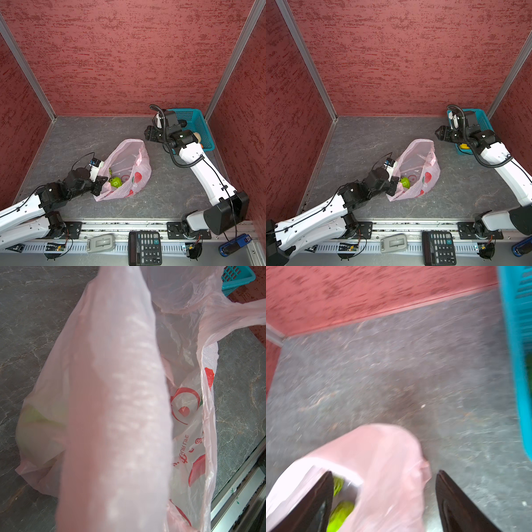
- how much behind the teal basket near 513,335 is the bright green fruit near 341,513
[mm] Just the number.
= 68
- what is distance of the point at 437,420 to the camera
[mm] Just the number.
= 356
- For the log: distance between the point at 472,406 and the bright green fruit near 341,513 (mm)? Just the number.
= 356
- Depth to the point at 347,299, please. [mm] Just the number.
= 460
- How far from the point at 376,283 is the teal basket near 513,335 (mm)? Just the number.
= 357
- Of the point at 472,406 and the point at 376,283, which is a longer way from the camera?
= point at 376,283
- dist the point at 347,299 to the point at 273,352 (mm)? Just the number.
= 491
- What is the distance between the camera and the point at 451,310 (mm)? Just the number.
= 411
